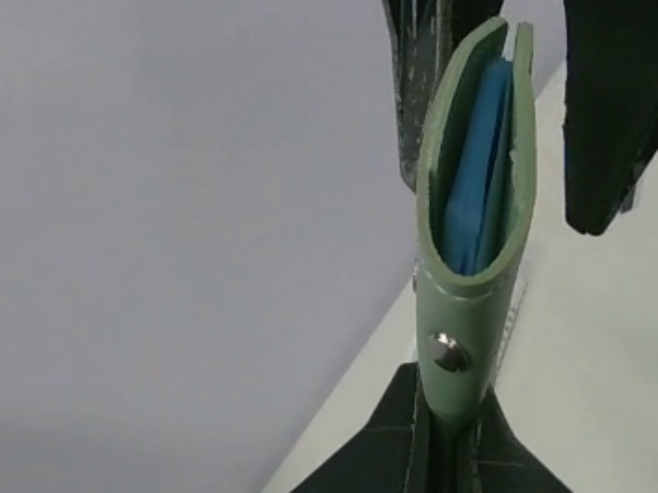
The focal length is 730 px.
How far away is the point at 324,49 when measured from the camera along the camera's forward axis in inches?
32.05

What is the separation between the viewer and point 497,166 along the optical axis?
106 mm

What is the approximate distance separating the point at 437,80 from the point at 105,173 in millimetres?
692

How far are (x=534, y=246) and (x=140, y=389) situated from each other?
0.482 metres

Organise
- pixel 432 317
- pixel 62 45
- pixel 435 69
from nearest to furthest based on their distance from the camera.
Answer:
pixel 432 317 → pixel 435 69 → pixel 62 45

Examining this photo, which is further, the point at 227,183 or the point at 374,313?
the point at 374,313

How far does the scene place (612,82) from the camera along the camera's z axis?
0.185m

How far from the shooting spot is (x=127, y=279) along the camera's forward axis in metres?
0.834

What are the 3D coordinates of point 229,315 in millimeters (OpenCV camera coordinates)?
(-112, 81, 864)

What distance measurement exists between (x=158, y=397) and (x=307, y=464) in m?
0.190

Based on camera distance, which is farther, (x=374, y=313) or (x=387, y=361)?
(x=374, y=313)

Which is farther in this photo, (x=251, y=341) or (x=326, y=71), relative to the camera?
(x=251, y=341)

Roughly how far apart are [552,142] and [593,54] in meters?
0.590

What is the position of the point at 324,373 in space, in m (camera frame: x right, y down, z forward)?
(-0.004, 0.157, 0.902)

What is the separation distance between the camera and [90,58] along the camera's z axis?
2.544 ft

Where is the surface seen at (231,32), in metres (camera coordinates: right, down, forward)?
(-0.098, -0.221, 0.794)

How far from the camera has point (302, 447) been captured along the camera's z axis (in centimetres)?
88.4

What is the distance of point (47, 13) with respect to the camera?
0.760m

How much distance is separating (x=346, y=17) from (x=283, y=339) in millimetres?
374

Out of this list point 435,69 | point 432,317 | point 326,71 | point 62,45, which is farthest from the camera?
point 326,71

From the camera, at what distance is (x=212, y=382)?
881 millimetres

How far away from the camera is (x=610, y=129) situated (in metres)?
0.182

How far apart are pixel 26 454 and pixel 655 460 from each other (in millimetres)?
708
